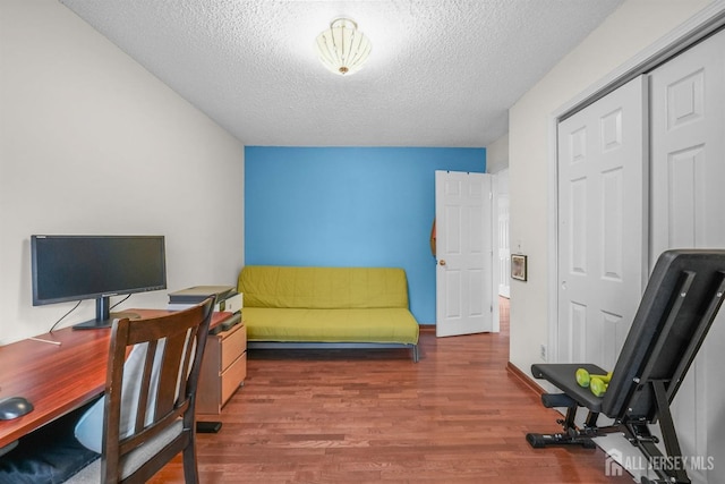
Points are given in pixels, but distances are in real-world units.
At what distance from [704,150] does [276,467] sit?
8.24ft

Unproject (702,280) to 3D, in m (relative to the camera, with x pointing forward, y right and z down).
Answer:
(1.03, 1.18, 0.13)

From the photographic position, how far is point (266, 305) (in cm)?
362

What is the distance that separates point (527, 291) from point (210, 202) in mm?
3107

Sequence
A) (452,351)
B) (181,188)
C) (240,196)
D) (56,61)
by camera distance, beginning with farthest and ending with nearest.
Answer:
1. (240,196)
2. (452,351)
3. (181,188)
4. (56,61)

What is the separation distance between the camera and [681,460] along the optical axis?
1062 millimetres

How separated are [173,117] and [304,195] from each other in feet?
5.57

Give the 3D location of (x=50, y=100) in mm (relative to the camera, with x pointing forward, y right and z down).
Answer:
(1540, -1620, -735)

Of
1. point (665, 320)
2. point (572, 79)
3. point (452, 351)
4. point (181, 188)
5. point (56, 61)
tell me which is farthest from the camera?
point (452, 351)

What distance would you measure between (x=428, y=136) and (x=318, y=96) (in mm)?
1527

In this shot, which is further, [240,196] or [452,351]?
[240,196]

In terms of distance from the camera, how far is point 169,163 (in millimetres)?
2447

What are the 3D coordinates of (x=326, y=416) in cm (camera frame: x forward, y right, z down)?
(204, -25, 120)

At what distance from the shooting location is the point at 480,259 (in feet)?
12.5

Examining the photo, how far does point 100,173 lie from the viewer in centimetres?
183

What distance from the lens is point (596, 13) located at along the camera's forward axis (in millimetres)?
1630

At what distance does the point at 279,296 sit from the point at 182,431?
96.3 inches

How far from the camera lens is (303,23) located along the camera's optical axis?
1.69 m

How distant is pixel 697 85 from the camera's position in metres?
1.29

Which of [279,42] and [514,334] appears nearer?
[279,42]

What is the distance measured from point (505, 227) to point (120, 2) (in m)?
6.33

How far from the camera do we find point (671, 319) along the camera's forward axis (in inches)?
41.9

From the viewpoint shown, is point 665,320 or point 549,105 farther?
point 549,105
